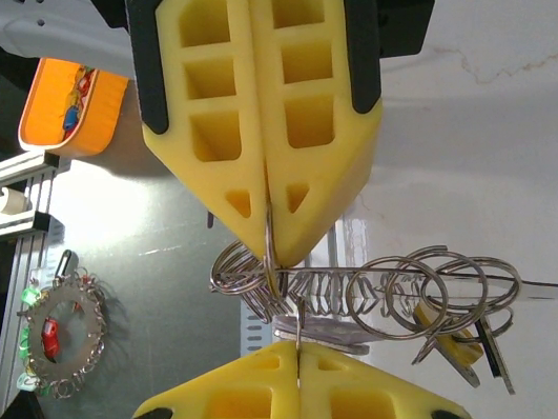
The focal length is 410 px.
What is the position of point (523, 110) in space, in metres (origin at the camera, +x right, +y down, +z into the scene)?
(0.227, -0.092, 0.373)

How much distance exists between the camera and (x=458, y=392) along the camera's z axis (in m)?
0.338

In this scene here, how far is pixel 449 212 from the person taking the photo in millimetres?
382

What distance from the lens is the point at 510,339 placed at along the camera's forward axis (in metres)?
0.330

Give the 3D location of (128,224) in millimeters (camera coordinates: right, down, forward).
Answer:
(-211, 22, 589)

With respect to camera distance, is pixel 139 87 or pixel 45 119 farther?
pixel 45 119

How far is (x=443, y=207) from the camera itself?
1.262 feet

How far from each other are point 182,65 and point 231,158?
2.3cm

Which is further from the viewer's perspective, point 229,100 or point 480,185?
point 480,185

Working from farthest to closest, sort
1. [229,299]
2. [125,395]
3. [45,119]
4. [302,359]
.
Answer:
[45,119] > [125,395] > [229,299] > [302,359]

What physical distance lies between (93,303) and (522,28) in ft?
1.980

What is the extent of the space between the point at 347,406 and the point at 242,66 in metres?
0.068

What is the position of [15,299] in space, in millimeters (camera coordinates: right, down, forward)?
(-426, 145, 676)

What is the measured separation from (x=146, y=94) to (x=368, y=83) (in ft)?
0.150

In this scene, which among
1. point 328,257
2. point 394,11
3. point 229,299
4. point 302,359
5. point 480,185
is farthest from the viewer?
point 229,299

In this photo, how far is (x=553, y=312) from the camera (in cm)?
32.1

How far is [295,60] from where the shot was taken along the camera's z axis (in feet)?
0.286

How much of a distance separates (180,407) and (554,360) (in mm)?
350

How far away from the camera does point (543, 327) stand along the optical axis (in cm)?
32.1

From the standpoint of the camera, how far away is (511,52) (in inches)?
15.47

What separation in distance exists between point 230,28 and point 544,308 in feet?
1.148

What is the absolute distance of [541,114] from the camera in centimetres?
36.5
